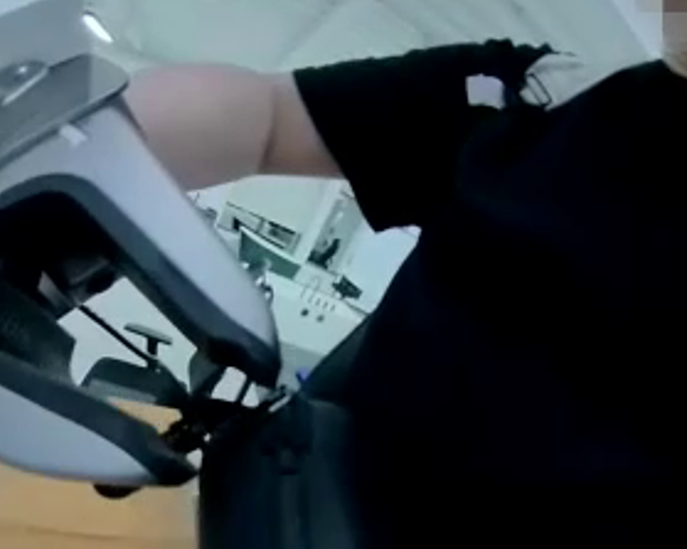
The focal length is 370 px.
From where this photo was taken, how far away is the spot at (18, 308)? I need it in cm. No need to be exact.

That's 11 centimetres.

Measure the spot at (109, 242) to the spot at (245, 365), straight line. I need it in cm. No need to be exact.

Estimated: 5 centimetres.

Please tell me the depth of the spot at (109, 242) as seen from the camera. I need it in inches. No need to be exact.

Somewhere near 4 inches.

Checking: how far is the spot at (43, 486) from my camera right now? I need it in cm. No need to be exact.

The spot at (43, 486) sits about 30 centimetres away.

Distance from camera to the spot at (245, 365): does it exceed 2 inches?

Yes.

